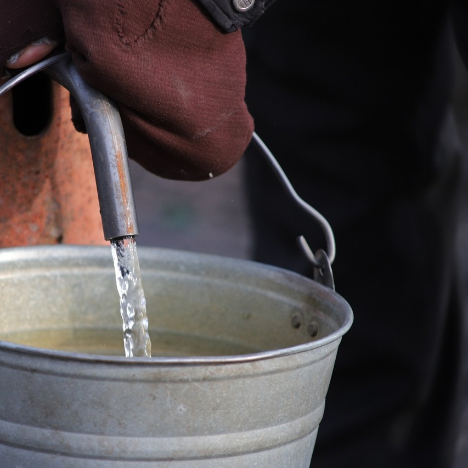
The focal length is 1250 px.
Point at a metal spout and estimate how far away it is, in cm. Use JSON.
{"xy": [103, 152], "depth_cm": 82.7}
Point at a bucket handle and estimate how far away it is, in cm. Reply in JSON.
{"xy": [104, 172], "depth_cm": 82.8}
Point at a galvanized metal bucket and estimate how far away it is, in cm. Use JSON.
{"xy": [121, 400], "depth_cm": 75.6}
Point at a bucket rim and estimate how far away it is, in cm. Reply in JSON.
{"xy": [140, 360], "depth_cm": 73.6}
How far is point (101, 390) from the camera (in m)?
0.76
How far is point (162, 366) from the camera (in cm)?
74.2
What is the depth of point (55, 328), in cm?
102.4
